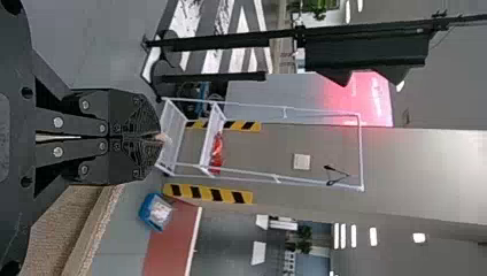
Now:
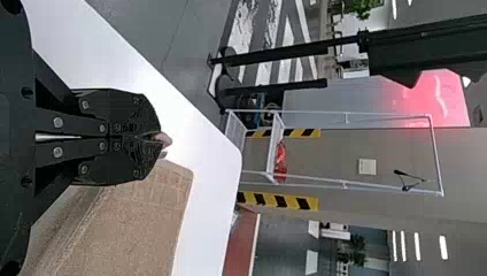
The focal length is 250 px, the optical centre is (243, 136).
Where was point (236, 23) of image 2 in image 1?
[180, 6]
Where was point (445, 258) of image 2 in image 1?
[373, 245]
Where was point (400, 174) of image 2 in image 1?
[329, 169]
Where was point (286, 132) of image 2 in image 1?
[227, 124]
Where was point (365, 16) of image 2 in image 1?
[321, 17]
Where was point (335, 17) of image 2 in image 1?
[295, 15]
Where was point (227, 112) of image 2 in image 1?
[164, 100]
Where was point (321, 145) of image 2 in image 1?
[260, 139]
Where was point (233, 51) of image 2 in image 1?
[175, 35]
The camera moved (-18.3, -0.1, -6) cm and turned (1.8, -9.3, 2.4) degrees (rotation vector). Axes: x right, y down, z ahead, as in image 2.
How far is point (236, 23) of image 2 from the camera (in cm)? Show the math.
Same point in image 1: (180, 6)
Lens distortion: small
Corrected for the turn = (180, 6) rotated by (-1.8, 9.3, -2.4) degrees = (217, 21)
Disparity in x = 217 − 236 = -19 px
Pixels from centre = 217 − 243 = -26 px
Depth = (focal length × move right − pixels from centre × move ahead) ÷ disparity = (250 × (-18.3) − (-26) × (-6)) ÷ (-19) = (-4575 − 156) ÷ (-19) = -4731 ÷ (-19) = 249.0 cm
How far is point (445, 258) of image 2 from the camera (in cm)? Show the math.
Same point in image 1: (373, 245)
Lens distortion: small
Corrected for the turn = (373, 245) rotated by (-1.8, 9.3, -2.4) degrees = (438, 260)
Disparity in x = 438 − 445 = -7 px, too small to triangulate
Estimated depth ≈ 481.6 cm
